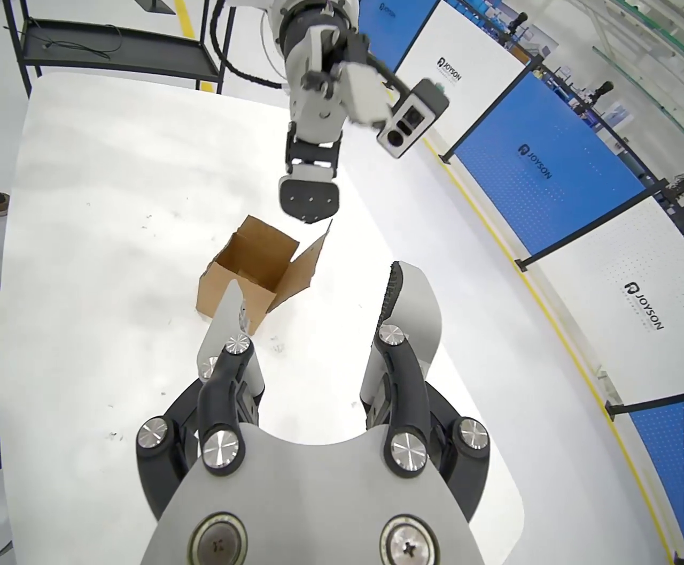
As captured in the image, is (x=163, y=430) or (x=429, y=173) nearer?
(x=163, y=430)

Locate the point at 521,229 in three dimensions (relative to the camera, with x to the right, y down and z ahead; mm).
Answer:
(1746, -426, 2281)

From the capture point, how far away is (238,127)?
0.55 m

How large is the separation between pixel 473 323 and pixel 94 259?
1.81 metres

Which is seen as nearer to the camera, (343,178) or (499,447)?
(343,178)

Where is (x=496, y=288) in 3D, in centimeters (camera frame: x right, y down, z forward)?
(127.3, 9.1, 193.8)

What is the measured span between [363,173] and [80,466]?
6.478 feet

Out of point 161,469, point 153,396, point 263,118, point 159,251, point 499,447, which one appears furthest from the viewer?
point 499,447

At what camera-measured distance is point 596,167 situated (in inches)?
71.17

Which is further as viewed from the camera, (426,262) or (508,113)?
(508,113)

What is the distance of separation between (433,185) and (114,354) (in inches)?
97.59

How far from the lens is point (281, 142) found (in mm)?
591

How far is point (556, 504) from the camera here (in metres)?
1.26

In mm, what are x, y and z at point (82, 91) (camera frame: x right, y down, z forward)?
(-430, -324, 425)

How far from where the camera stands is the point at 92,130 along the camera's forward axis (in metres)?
0.40

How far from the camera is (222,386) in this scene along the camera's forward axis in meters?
0.08

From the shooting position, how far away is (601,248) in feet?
6.18

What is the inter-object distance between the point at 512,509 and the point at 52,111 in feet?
3.15

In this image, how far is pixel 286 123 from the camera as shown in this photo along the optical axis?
0.64 meters

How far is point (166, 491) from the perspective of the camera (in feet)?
0.21

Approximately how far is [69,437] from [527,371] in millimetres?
2150

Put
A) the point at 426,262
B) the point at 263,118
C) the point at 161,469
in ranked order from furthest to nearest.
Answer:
the point at 426,262
the point at 263,118
the point at 161,469

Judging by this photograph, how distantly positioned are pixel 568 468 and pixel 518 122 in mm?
2571
